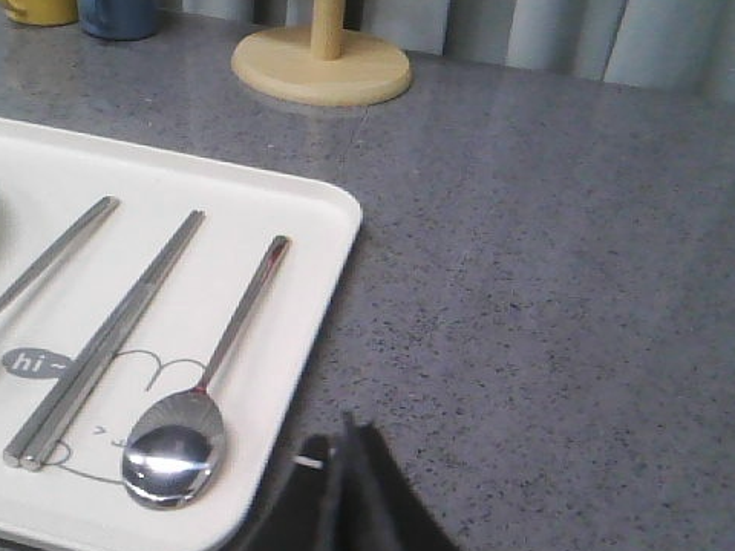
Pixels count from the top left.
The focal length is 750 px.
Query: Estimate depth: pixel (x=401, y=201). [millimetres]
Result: approximately 473mm
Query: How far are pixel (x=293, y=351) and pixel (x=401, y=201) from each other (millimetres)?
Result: approximately 160mm
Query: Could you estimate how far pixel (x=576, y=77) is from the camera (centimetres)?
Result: approximately 68.3cm
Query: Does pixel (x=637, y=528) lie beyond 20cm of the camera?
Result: yes
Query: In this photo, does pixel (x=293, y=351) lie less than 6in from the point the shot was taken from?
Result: no
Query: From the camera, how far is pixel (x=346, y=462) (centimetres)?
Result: approximately 10.0cm
